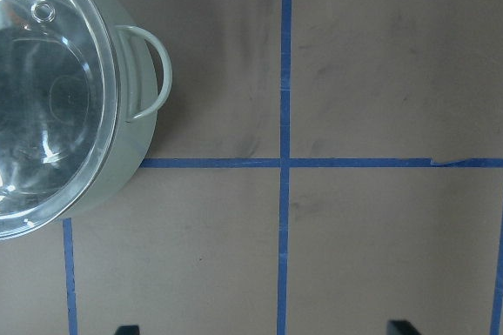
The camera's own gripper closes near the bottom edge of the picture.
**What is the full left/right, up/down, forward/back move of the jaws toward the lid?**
Move the gripper 19.8cm left, 12.6cm up and 23.1cm forward.

